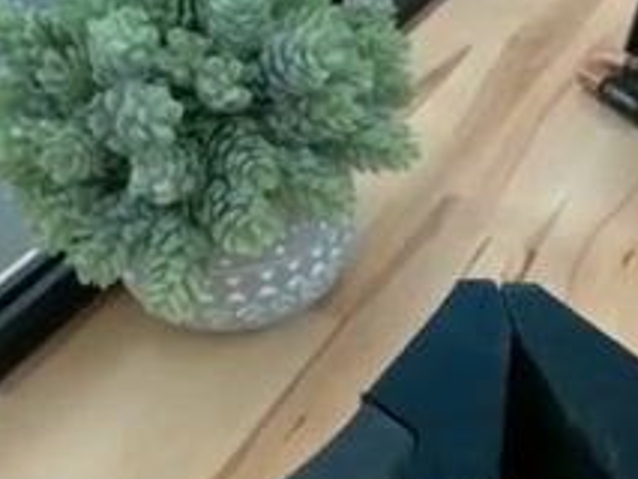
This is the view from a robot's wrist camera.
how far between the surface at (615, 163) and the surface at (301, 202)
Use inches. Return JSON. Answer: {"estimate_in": 7.5}
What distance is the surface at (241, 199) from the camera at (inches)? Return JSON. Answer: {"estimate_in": 12.1}
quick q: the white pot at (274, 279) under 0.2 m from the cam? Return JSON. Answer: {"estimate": false}
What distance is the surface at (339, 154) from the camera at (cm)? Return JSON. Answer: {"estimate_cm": 32.3}
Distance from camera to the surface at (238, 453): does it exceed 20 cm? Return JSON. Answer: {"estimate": true}
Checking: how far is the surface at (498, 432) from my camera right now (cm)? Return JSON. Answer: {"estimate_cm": 7.2}
